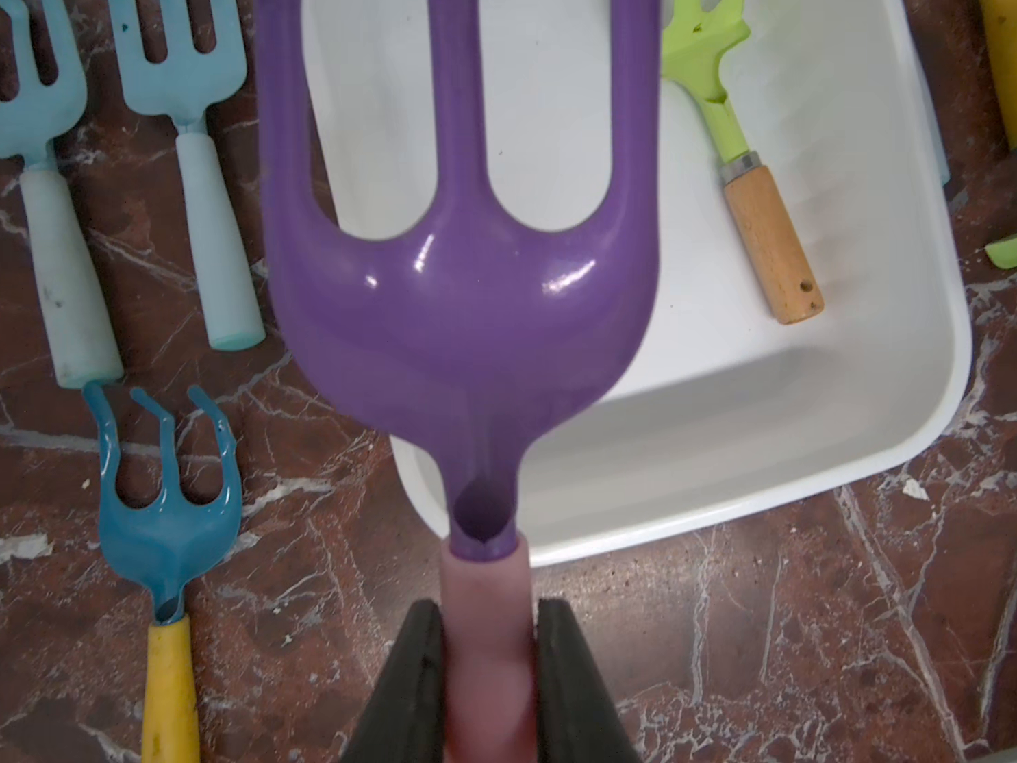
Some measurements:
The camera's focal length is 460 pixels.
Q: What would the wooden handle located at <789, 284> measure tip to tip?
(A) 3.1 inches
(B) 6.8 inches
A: (A)
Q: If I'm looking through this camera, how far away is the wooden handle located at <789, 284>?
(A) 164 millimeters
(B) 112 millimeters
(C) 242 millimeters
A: (C)
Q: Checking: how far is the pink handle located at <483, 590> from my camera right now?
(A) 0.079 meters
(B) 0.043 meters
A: (A)
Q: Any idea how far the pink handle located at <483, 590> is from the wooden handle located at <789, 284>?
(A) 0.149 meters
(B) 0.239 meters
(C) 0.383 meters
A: (B)
